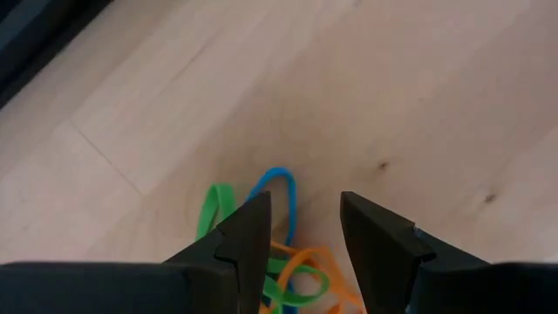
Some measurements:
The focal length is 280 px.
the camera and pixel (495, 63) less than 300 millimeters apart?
Yep.
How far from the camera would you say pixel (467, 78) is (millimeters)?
Its depth is about 116 millimeters.
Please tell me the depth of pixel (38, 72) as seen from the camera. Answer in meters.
Looks like 0.114 meters.
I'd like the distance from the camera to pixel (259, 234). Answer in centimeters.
It's 7.8 centimeters away.
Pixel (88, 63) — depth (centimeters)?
That's 11.4 centimeters.
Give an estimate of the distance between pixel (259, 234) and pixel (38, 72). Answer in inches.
That's roughly 4.5 inches.
